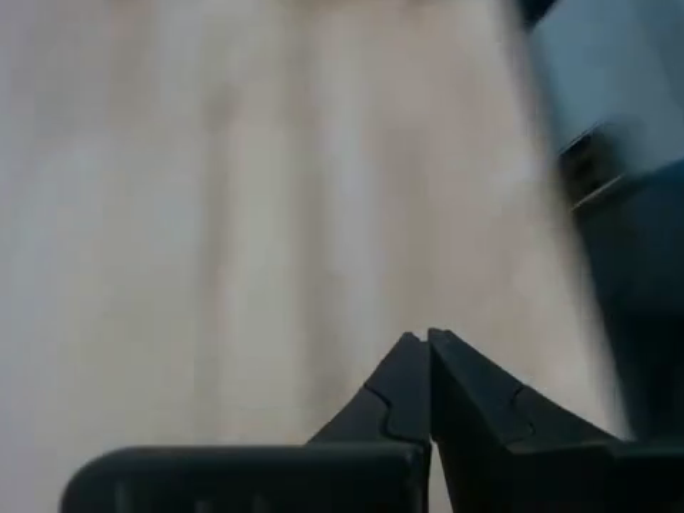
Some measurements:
Compare point [144, 328] with the table @ [348, 271]: which one is closer to the camera? Reply in plain English.
Answer: The nearer one is point [144, 328].
is the camera less than 10 centimeters away from point [167, 305]
(Y/N)
Answer: N
Camera distance of point [298, 423]? Reply in plain English.
Answer: Maybe 21.7 centimeters.
